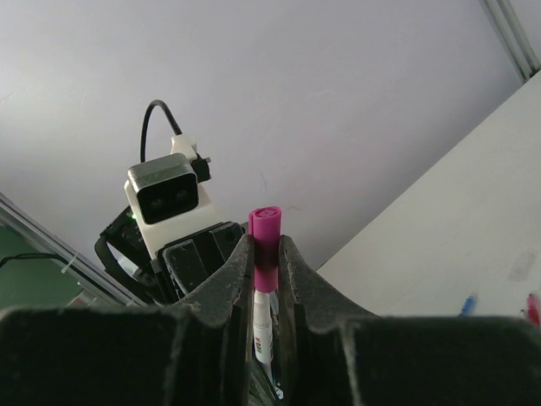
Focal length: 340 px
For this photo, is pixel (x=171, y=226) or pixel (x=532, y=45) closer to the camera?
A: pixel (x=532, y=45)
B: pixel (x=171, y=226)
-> B
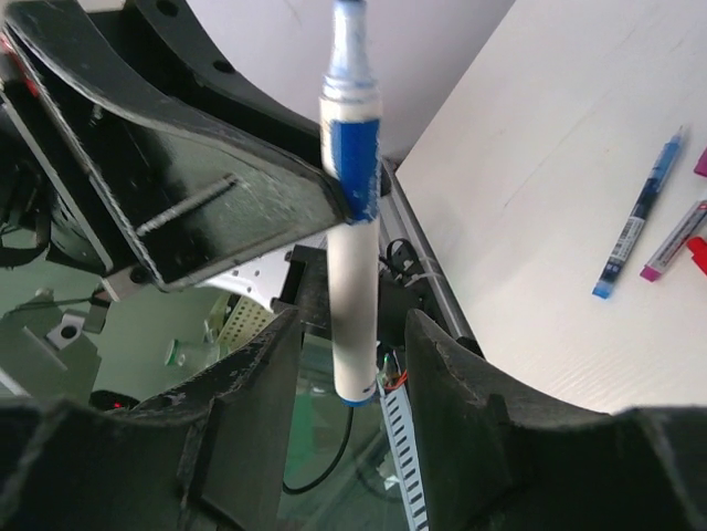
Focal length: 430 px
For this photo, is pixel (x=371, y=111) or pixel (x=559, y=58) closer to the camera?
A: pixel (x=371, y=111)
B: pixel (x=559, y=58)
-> A
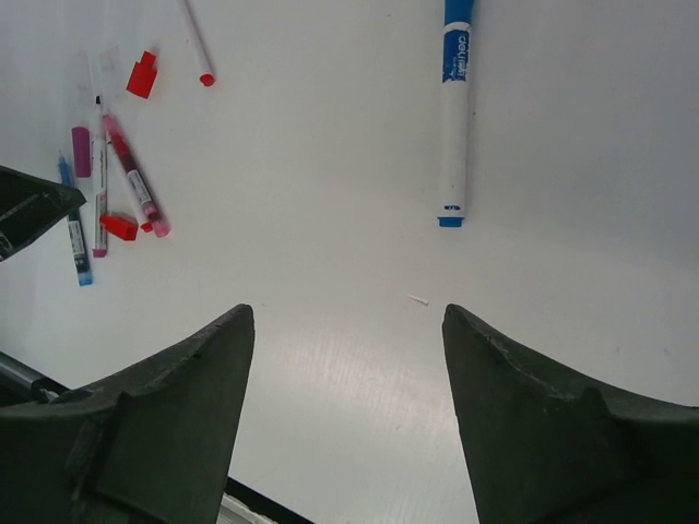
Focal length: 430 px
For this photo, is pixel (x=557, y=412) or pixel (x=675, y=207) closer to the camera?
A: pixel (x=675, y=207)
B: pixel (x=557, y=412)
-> B
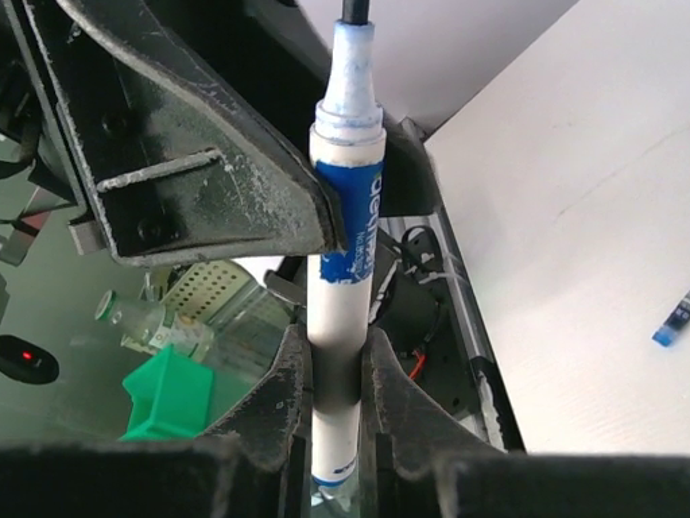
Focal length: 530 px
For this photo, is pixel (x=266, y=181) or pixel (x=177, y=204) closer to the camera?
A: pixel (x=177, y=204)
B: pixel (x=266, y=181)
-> B
